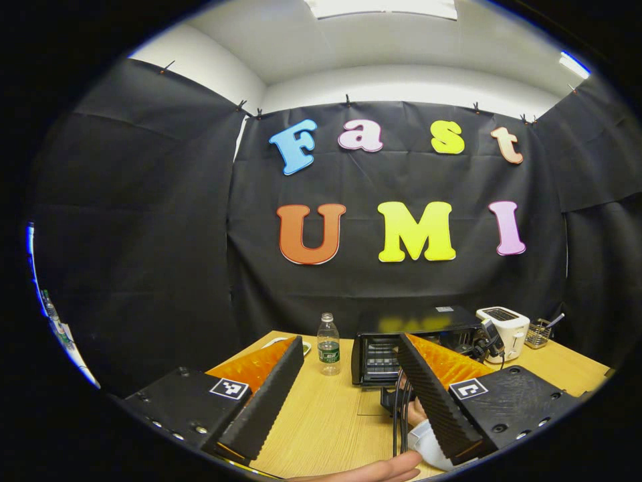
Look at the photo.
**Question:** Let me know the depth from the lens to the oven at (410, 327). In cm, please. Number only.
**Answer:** 42.6

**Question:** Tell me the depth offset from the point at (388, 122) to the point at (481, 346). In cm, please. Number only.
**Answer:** -63.7

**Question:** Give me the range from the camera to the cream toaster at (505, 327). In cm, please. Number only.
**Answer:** 36.7

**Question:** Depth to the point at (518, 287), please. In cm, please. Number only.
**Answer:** 64.9

